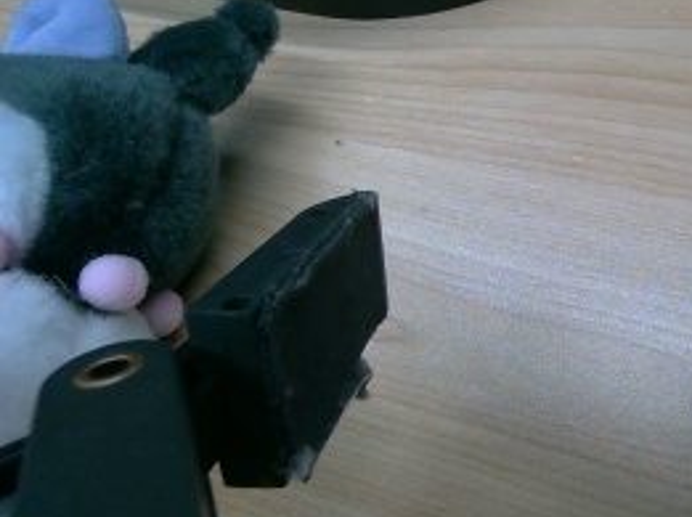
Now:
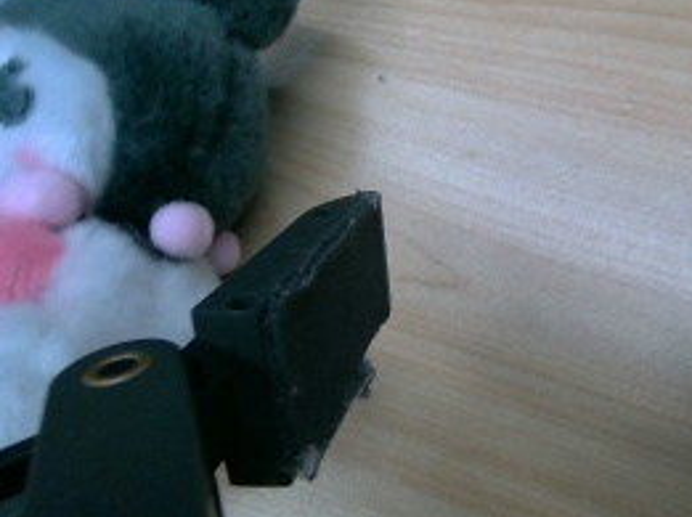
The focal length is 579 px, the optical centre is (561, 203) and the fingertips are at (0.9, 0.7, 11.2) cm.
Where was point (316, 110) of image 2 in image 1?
[272, 174]
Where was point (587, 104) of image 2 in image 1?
[538, 158]
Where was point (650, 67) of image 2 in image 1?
[600, 121]
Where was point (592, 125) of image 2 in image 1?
[543, 177]
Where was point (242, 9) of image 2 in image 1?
[195, 74]
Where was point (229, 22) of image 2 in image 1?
[181, 87]
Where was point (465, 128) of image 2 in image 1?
[418, 186]
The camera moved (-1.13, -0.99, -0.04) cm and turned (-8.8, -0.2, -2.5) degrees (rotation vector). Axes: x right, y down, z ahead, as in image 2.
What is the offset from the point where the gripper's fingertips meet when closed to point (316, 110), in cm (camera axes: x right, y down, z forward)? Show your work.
Match in image 1: (272, 174)
Lens distortion: small
With the camera's turn undone = (272, 174) rotated by (8.8, 0.2, 2.5) degrees = (272, 71)
Shift in x = 272 − 316 = -44 px
Pixels from centre = 272 − 561 = -289 px
Depth = (focal length × move right − pixels from centre × move ahead) ÷ shift = (579 × (-1.13) − (-289) × (-0.04)) ÷ (-44) = (-654.27 − 11.56) ÷ (-44) = -665.83 ÷ (-44) = 15.1 cm
Right of the camera = (x − centre x) × depth ÷ focal length = (316 − 561) × 15.1 ÷ 579 = -6.4 cm
Down from the camera = (y − centre y) × depth ÷ focal length = (110 − 203) × 15.1 ÷ 579 = -2.4 cm
From the fingertips = (right, down, depth) − fingertips = (-6.4, -2.4, 15.1) − (0.9, 0.7, 11.2) = (-7.3, -3.1, 3.9) cm
Between the fingers? no
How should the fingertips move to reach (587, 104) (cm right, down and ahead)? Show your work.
Match in image 1: (538, 158)
Lens distortion: small
With the camera's turn undone = (538, 158) rotated by (8.8, 0.2, 2.5) degrees = (543, 66)
Shift in x = 543 − 587 = -44 px
Pixels from centre = 543 − 561 = -18 px
Depth = (focal length × move right − pixels from centre × move ahead) ÷ shift = (579 × (-1.13) − (-18) × (-0.04)) ÷ (-44) = (-654.27 − 0.72) ÷ (-44) = -654.99 ÷ (-44) = 14.9 cm
Right of the camera = (x − centre x) × depth ÷ focal length = (587 − 561) × 14.9 ÷ 579 = 0.7 cm
Down from the camera = (y − centre y) × depth ÷ focal length = (104 − 203) × 14.9 ÷ 579 = -2.5 cm
From the fingertips = (right, down, depth) − fingertips = (0.7, -2.5, 14.9) − (0.9, 0.7, 11.2) = (-0.2, -3.2, 3.7) cm
Between the fingers? no
